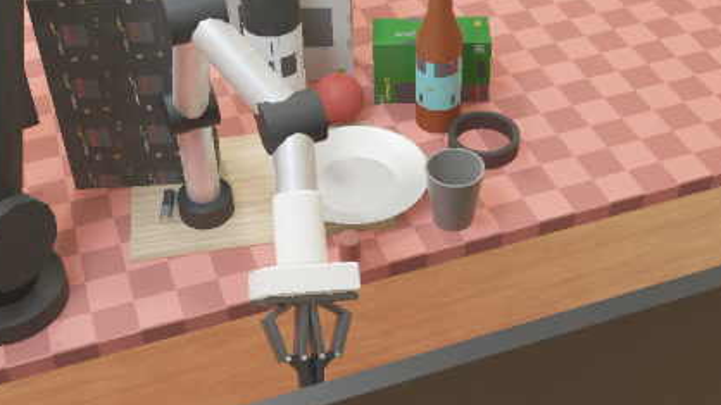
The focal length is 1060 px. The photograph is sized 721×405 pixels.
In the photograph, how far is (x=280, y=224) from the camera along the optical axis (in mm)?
968

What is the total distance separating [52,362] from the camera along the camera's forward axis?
117.3 cm

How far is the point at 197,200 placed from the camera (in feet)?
4.195

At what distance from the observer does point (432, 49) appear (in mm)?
1332

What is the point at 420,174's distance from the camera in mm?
1331

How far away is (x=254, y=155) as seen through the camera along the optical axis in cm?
139.6

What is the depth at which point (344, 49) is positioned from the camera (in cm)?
147.8

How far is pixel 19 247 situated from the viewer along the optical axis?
111.8 centimetres

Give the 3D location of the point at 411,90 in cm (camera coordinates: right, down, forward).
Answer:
(7.1, -15.5, 145.8)

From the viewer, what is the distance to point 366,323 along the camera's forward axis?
2.228m
